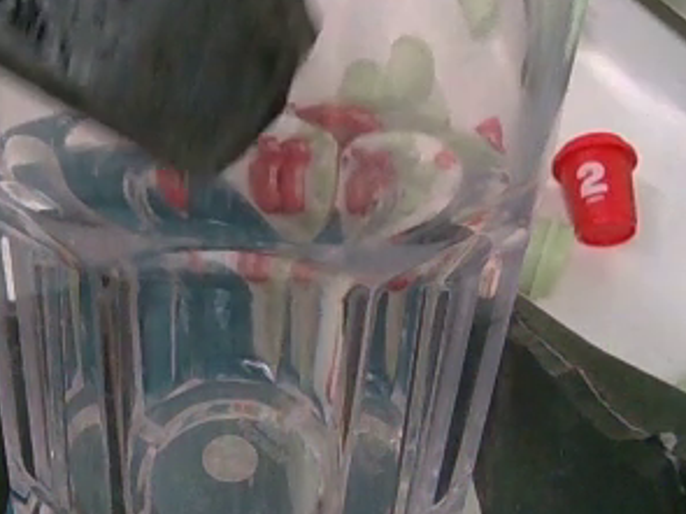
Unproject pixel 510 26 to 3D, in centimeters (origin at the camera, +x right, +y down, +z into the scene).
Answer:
(1.6, -2.3, 9.0)

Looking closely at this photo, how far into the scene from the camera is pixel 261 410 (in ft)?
0.336

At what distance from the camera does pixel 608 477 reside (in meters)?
0.090

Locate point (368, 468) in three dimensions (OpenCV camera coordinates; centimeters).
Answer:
(0.3, 2.5, 11.1)

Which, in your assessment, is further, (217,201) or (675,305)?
(675,305)

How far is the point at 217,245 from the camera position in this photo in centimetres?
9.2

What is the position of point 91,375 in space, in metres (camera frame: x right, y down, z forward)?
(-0.028, 0.013, 0.101)

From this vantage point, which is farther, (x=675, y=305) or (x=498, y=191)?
(x=675, y=305)

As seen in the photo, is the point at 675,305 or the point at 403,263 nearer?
the point at 403,263

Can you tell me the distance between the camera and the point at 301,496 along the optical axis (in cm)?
10.8

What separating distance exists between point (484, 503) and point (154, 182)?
75 millimetres

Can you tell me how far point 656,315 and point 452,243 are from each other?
0.319m

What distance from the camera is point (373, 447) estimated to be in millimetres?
110

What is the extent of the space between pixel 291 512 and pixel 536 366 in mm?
33

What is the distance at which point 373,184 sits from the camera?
93mm

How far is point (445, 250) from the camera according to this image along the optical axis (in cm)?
10.2

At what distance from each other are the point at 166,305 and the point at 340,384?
0.022 metres

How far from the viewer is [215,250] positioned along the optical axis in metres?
0.092

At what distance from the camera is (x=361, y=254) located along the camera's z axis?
0.096m

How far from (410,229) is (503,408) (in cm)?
3.8

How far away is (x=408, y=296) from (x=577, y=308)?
30.2cm
